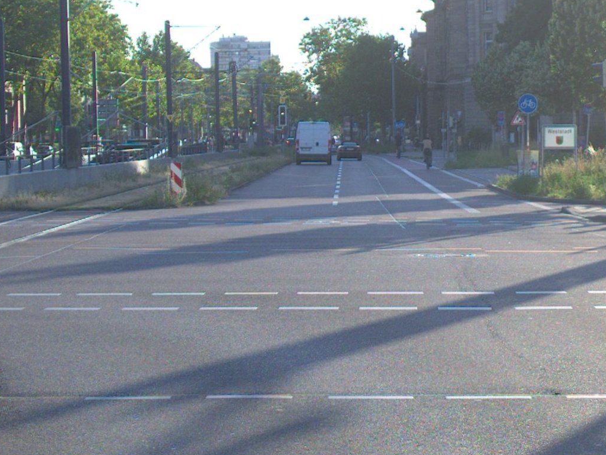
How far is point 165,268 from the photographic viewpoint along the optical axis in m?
24.2

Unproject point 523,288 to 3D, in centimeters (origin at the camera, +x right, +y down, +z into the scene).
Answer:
(221, 61, 2035)

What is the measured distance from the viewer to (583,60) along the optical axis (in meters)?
69.3

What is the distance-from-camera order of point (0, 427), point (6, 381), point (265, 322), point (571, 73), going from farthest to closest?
point (571, 73)
point (265, 322)
point (6, 381)
point (0, 427)

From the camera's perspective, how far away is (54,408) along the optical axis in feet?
38.2

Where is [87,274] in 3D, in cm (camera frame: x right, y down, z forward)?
(-243, 52, 2305)

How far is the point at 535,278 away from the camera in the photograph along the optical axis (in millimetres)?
21999

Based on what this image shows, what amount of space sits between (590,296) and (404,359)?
19.3ft

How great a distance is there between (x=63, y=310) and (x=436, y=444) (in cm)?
845

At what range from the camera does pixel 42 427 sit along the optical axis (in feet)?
36.0

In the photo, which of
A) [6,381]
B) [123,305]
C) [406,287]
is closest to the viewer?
[6,381]

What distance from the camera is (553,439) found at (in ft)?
34.2

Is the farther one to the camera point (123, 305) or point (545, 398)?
point (123, 305)

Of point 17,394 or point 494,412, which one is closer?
point 494,412

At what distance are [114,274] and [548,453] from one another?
44.1 ft

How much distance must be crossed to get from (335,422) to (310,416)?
1.22 ft

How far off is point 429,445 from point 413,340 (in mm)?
5218

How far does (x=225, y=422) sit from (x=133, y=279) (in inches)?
437

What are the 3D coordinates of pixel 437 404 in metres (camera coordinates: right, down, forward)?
(0.78, 1.02, 11.76)

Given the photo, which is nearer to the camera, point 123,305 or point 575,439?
point 575,439

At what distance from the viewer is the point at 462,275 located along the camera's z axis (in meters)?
22.6

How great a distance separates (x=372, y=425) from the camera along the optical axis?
36.1 feet

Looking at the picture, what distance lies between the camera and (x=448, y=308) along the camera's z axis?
18250mm
